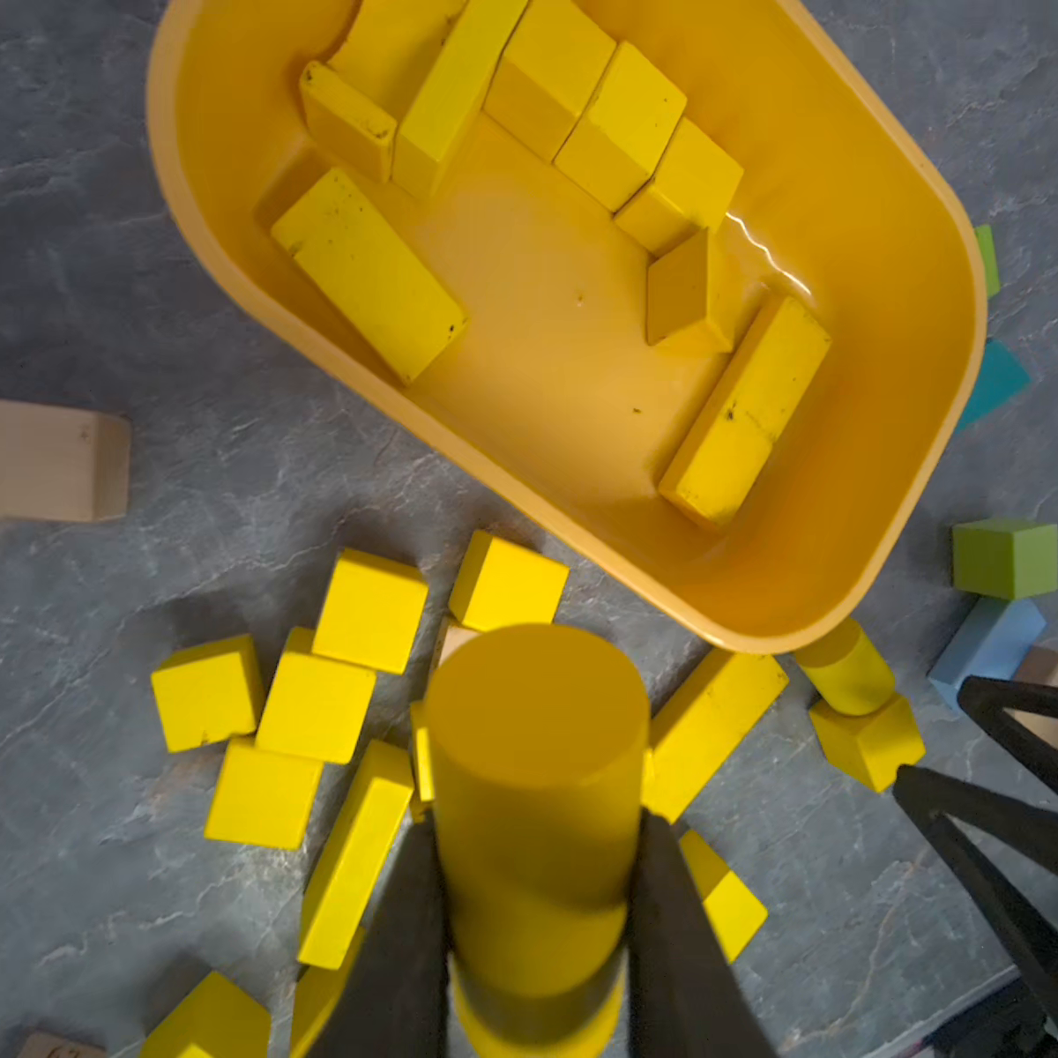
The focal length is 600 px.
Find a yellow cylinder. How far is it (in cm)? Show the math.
Position in the image: (534, 699)
Edges: (437, 842), (637, 831)
Size in the image = sqrt((637 - 437)**2 + (842 - 831)**2) = 200 px
Physical size ~ 2.5 cm
Distance = focal length * physical size / size in the image = 600 * 2.5 / 200 = 7.5 cm
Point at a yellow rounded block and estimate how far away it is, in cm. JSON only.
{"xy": [845, 666], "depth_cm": 24.7}
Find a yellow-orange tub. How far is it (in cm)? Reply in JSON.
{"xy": [557, 409], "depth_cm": 23.0}
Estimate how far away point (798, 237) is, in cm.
23.3
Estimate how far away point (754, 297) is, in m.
0.248
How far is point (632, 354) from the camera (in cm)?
23.7
